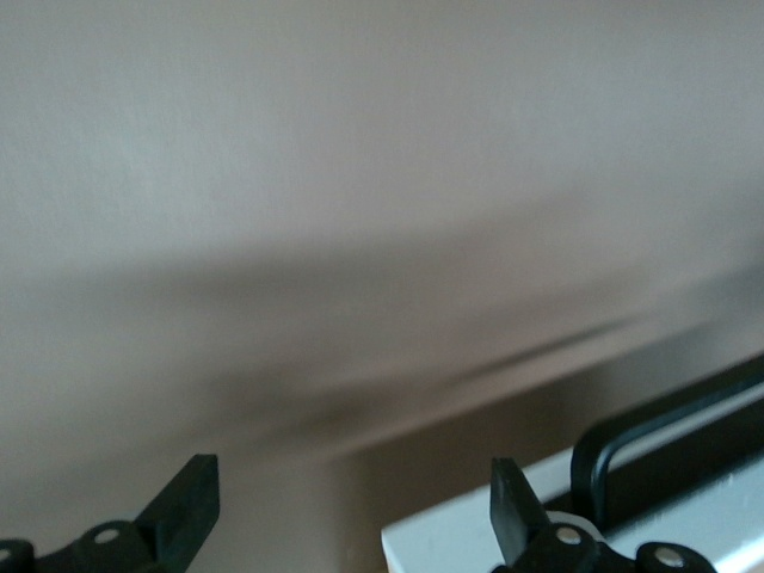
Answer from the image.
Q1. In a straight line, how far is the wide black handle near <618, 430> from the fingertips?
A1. 113 mm.

